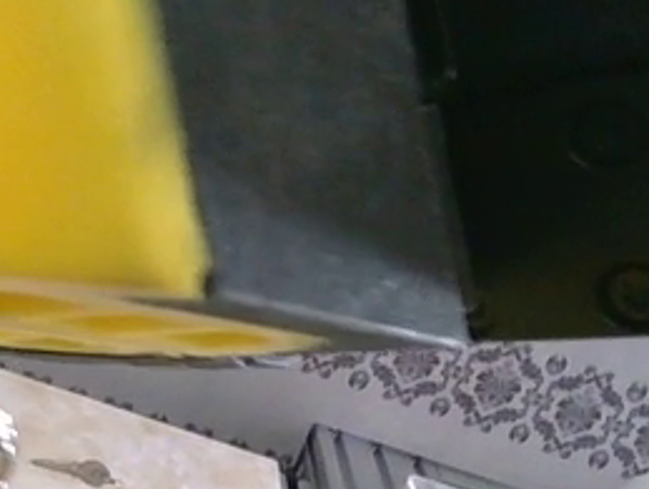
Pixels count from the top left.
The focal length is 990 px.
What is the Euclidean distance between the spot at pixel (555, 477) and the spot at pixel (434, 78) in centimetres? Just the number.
68.1
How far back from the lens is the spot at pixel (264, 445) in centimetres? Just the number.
70.0
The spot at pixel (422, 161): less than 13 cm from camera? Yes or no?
Yes
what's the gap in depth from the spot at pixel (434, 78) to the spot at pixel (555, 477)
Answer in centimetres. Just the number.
64.1
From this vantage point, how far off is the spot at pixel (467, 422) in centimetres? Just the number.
71.3
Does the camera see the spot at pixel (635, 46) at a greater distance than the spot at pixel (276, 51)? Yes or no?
Yes
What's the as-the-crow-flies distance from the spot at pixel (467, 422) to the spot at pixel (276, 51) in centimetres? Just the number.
66.9
